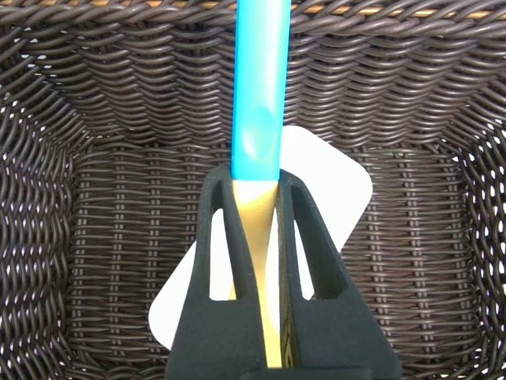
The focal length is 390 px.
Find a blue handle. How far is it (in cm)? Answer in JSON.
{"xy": [251, 146], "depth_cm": 11.8}
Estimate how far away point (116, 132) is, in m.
0.238
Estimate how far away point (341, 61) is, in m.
0.174
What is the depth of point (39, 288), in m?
0.206
